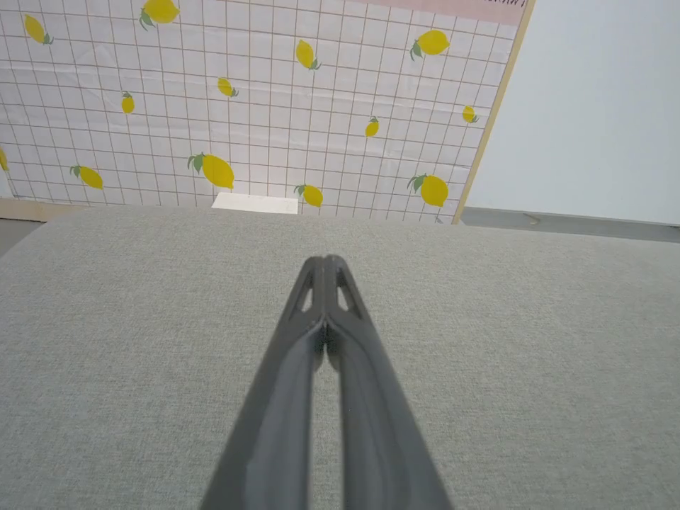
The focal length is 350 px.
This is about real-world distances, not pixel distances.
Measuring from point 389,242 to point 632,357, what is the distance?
239mm

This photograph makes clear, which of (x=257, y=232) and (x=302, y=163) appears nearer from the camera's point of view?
(x=257, y=232)

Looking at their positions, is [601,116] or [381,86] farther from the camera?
[601,116]

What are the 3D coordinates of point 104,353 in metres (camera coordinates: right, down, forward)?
(-0.171, 0.072, 0.239)

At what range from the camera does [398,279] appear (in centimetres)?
35.0

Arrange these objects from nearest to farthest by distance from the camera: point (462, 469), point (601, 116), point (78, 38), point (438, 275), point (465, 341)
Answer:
1. point (462, 469)
2. point (465, 341)
3. point (438, 275)
4. point (78, 38)
5. point (601, 116)

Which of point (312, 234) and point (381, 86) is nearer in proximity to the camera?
point (312, 234)

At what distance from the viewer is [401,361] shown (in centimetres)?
26.6

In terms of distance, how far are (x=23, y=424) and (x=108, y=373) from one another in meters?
0.053

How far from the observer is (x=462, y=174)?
3.192ft

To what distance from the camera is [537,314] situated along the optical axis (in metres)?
0.334

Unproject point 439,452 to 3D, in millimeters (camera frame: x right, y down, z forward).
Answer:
(59, 119, 216)

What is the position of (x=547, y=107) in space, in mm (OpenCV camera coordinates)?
(614, -438, 1053)

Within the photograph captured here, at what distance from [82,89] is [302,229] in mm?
749

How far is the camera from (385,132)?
0.889 m

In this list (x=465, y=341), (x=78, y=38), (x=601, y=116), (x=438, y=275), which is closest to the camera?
(x=465, y=341)

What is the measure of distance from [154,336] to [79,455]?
0.090 m

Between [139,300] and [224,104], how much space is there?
0.671m

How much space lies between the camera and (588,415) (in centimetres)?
25.2

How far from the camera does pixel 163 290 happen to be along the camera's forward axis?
0.984ft

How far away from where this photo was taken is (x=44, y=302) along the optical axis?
27.4 cm

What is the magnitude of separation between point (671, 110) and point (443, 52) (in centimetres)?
84.0

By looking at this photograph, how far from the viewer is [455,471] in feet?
0.685
